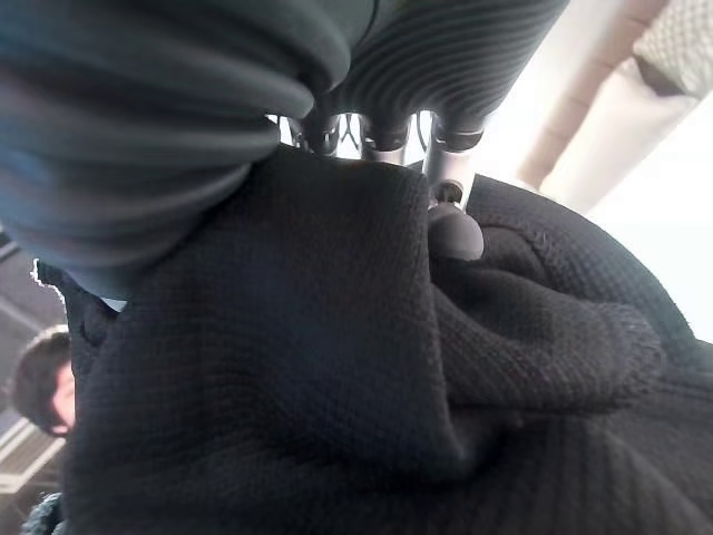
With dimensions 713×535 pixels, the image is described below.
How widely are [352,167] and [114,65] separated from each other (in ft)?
0.136

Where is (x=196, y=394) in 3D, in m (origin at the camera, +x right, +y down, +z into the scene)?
(-0.025, 0.019, 0.061)

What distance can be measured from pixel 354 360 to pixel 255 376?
18mm

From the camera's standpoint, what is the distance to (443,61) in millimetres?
74

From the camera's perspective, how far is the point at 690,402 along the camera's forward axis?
6.6 cm

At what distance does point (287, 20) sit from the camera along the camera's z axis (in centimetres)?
4.8

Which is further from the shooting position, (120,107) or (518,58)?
(518,58)

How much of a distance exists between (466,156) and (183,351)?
0.092m

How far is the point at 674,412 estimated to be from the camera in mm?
65

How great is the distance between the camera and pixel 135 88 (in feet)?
0.144

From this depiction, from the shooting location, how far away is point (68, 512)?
0.173 feet

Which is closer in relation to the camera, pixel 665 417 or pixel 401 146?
pixel 665 417

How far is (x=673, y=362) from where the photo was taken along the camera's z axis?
0.233ft

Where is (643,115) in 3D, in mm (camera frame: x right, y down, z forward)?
(707, -394, 814)

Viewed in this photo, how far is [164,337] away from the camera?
0.062 metres

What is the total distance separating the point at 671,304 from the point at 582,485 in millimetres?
52

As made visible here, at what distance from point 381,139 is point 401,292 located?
2.40 inches

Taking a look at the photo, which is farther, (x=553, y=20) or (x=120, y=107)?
(x=553, y=20)

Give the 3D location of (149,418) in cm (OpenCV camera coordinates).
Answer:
(-3.1, 2.2, 5.8)

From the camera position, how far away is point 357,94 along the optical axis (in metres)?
0.085

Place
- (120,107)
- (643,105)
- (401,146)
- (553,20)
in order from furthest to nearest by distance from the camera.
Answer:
(643,105)
(401,146)
(553,20)
(120,107)

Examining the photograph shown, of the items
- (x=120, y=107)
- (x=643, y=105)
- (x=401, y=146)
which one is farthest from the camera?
(x=643, y=105)

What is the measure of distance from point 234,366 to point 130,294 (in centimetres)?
2.6
